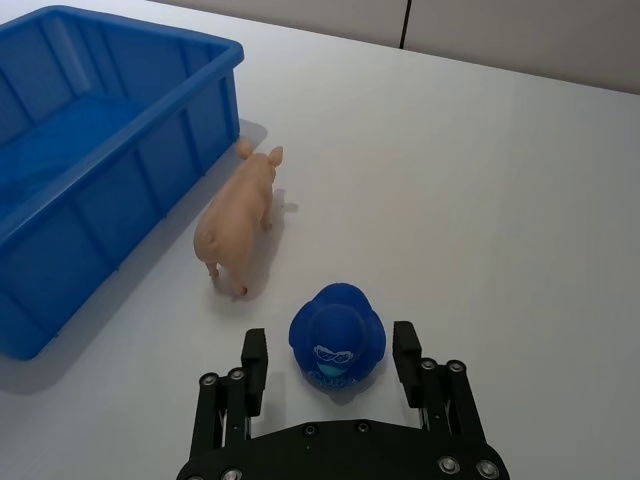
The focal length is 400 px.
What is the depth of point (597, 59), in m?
0.394
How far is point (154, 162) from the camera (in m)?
0.235
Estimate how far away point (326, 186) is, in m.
0.291
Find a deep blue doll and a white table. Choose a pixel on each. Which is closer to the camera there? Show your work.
Deep blue doll: pixel (338, 335), depth ≈ 16.2 cm
White table: pixel (479, 180), depth ≈ 29.9 cm
Compare the depths: 16.2 < 29.9
Closer to the camera: deep blue doll
